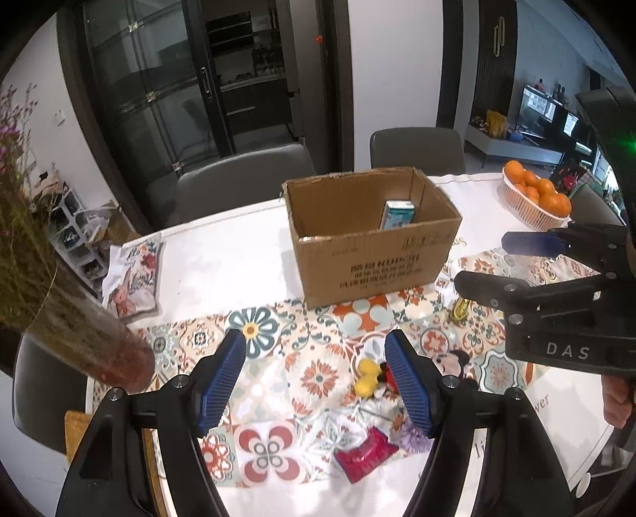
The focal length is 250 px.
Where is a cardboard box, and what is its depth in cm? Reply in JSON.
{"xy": [348, 259], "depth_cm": 31.0}
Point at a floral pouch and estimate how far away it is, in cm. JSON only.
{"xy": [133, 297], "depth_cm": 38.6}
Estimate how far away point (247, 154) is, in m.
0.559
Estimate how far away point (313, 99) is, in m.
1.263
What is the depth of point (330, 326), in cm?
37.7
